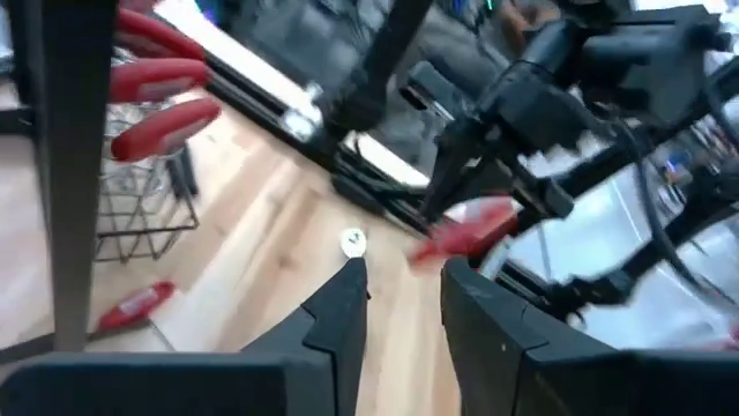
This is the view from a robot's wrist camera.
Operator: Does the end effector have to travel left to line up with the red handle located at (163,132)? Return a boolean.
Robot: true
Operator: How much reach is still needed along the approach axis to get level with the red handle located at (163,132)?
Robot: 9.8 cm
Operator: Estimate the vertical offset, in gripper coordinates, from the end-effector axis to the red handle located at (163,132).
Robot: 2.8 cm up
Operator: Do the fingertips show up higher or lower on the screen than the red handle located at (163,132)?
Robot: lower
